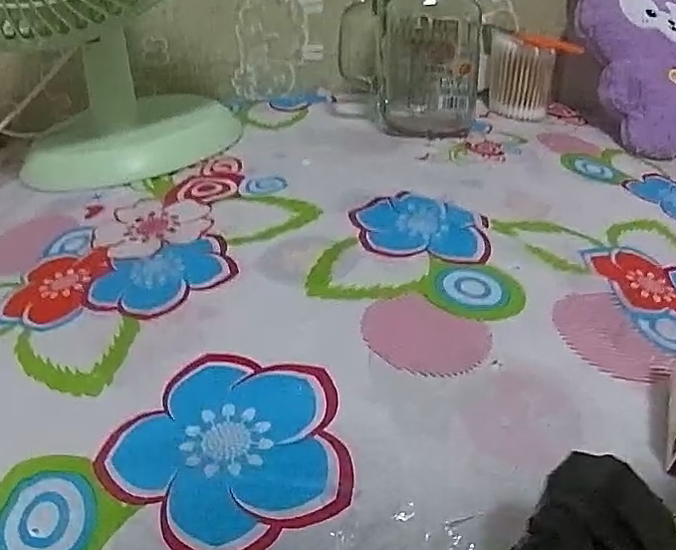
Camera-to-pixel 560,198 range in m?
0.38
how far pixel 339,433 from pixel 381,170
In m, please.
0.24
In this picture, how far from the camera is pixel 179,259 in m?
0.30
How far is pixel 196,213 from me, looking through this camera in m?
0.35
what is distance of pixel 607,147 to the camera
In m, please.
0.49
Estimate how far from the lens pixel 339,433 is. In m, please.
0.20
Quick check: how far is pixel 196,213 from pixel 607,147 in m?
0.35
